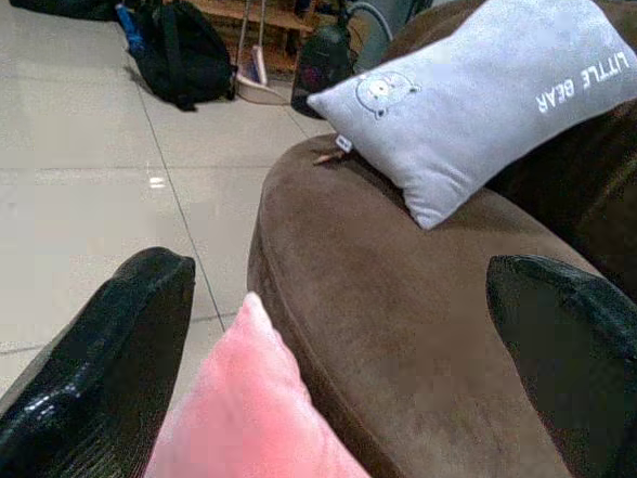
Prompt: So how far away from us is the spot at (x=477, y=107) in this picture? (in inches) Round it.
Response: That's 23 inches.

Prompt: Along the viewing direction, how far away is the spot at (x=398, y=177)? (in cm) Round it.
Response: Estimated at 59 centimeters.

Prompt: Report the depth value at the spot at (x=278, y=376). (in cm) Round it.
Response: That's 43 centimeters.

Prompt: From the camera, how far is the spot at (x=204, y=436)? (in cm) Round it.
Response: Depth: 43 centimeters.

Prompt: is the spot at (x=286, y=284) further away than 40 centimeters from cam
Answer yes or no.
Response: yes

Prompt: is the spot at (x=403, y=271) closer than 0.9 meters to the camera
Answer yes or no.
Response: yes

